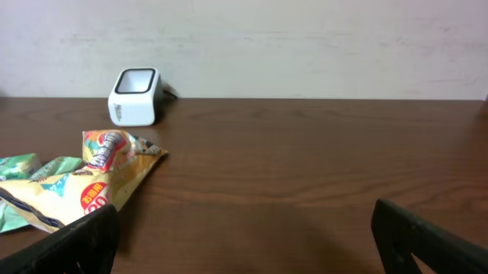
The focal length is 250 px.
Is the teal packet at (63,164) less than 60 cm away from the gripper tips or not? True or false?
True
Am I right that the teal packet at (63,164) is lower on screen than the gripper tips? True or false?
False
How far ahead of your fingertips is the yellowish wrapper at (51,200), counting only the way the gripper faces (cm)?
Approx. 10.8 cm
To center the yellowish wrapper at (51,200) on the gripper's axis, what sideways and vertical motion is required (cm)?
Left by 17.6 cm, down by 7.7 cm
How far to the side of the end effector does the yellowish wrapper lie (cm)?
Left by 17.6 cm
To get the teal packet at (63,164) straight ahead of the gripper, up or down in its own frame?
Down
